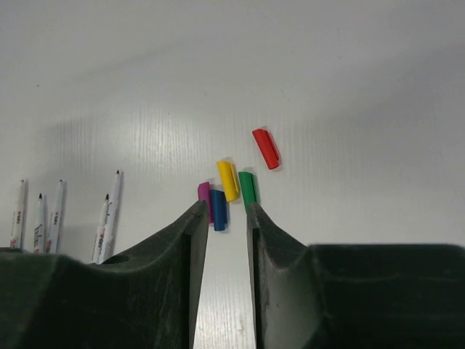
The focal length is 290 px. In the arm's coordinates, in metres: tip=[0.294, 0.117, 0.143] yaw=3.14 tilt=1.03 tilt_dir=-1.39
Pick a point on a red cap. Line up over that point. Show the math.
Red cap: pixel (262, 136)
Spot straight below the gripper: (275, 205)
Offset right in the picture ≈ -0.010 m
Offset up in the picture ≈ 0.067 m
Picture right, in the arm's axes = (cos(yaw), sin(yaw)) = (cos(3.14), sin(3.14)) = (-1.000, 0.002)
Picture up, in the arm's axes = (-sin(yaw), cos(yaw)) = (-0.002, -1.000)
Move = offset right * picture right + offset up * picture up = -0.010 * (-1.000, 0.002) + 0.067 * (-0.002, -1.000) = (0.010, -0.067) m
Target = tip + move = (0.294, 0.117) + (0.010, -0.067) = (0.304, 0.050) m
Length of the move = sqrt(0.010^2 + (-0.067)^2) = 0.068 m
Lined up before moving (within 0.02 m)? 0.068 >= 0.02, so no
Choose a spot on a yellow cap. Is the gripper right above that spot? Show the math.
Yellow cap: pixel (227, 170)
Spot straight below the gripper: (275, 205)
Offset right in the picture ≈ -0.047 m
Offset up in the picture ≈ 0.035 m
Picture right, in the arm's axes = (cos(yaw), sin(yaw)) = (cos(3.14), sin(3.14)) = (-1.000, 0.002)
Picture up, in the arm's axes = (-sin(yaw), cos(yaw)) = (-0.002, -1.000)
Move = offset right * picture right + offset up * picture up = -0.047 * (-1.000, 0.002) + 0.035 * (-0.002, -1.000) = (0.047, -0.035) m
Target = tip + move = (0.294, 0.117) + (0.047, -0.035) = (0.341, 0.082) m
Length of the move = sqrt(0.047^2 + (-0.035)^2) = 0.059 m
Lined up (within 0.02 m)? 0.059 >= 0.02, so no
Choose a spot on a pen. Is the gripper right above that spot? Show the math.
Pen: pixel (18, 216)
Spot straight below the gripper: (275, 205)
Offset right in the picture ≈ -0.330 m
Offset up in the picture ≈ -0.015 m
Picture right, in the arm's axes = (cos(yaw), sin(yaw)) = (cos(3.14), sin(3.14)) = (-1.000, 0.002)
Picture up, in the arm's axes = (-sin(yaw), cos(yaw)) = (-0.002, -1.000)
Move = offset right * picture right + offset up * picture up = -0.330 * (-1.000, 0.002) + (-0.015) * (-0.002, -1.000) = (0.330, 0.014) m
Target = tip + move = (0.294, 0.117) + (0.330, 0.014) = (0.624, 0.131) m
Length of the move = sqrt(0.330^2 + 0.014^2) = 0.330 m
Lined up (within 0.02 m)? 0.330 >= 0.02, so no
